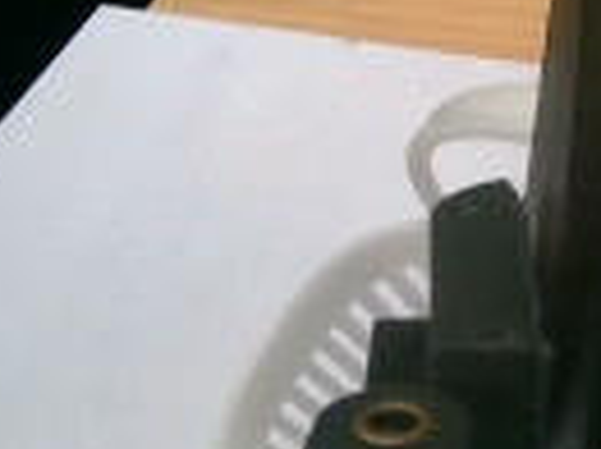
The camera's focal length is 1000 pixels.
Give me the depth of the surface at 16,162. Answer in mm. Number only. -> 523
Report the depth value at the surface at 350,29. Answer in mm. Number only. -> 478
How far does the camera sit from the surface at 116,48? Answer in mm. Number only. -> 540
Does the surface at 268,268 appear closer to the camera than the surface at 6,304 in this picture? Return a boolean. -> true
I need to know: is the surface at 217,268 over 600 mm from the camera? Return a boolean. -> false
